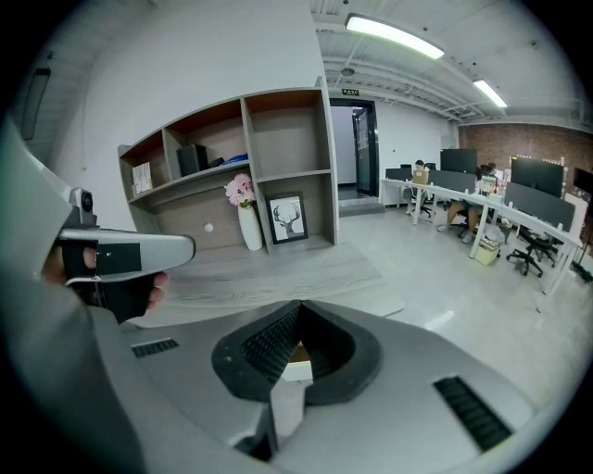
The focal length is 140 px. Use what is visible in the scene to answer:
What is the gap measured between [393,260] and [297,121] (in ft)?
5.141

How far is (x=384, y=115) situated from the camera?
2.162 metres

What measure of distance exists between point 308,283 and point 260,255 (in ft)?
0.774

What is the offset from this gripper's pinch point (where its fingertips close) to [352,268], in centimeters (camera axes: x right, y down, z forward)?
(15.8, 4.8, 27.4)

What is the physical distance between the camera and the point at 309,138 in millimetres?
470

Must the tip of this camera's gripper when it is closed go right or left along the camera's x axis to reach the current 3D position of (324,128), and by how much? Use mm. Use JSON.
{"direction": "right", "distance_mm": 84}

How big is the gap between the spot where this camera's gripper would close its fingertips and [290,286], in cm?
25.6

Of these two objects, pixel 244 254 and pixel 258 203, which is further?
pixel 244 254

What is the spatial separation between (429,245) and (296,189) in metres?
1.974

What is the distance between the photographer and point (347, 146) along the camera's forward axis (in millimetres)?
3294

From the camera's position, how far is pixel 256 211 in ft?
1.785

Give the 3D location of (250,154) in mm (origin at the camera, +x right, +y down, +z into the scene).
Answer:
(-149, -237, 372)

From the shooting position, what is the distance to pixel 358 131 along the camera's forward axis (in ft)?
9.529

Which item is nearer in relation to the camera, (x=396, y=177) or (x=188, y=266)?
(x=188, y=266)

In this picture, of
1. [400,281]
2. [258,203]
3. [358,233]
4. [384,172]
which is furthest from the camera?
[384,172]

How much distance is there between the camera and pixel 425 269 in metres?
1.117

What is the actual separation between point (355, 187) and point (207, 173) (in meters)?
3.992

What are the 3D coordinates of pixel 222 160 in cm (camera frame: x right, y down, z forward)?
(-28.3, -26.5, 43.8)

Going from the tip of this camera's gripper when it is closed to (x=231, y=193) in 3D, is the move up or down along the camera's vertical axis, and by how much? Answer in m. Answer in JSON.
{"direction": "up", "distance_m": 0.189}

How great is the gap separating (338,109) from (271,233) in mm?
4100

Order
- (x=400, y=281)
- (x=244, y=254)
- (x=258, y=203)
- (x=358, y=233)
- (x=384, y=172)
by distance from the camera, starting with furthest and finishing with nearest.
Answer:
(x=384, y=172) → (x=358, y=233) → (x=400, y=281) → (x=244, y=254) → (x=258, y=203)

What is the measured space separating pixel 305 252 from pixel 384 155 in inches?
127.97

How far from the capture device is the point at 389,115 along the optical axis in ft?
7.037

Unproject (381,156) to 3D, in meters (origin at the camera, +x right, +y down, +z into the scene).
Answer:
(1.753, -1.652, 2.549)

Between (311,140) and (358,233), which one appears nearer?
(311,140)

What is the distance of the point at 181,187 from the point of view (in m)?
0.475

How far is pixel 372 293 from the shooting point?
28.8cm
